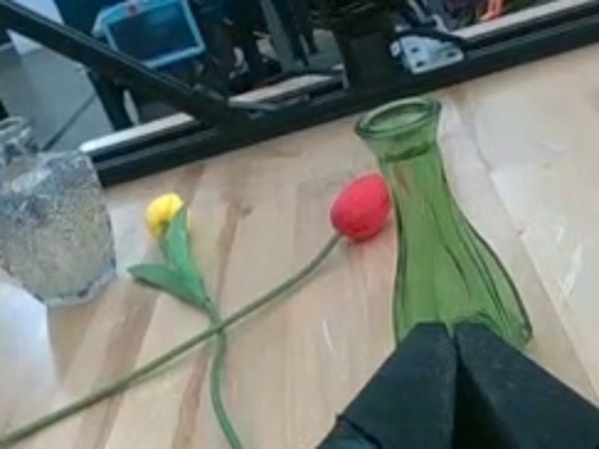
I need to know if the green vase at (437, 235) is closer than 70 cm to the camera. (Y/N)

Y.

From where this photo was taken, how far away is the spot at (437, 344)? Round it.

9 cm.

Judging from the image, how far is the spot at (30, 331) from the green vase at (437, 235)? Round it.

33 cm.

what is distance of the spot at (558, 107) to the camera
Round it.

60 cm.

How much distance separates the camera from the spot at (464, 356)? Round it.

9 cm.

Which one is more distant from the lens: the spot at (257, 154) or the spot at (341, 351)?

The spot at (257, 154).

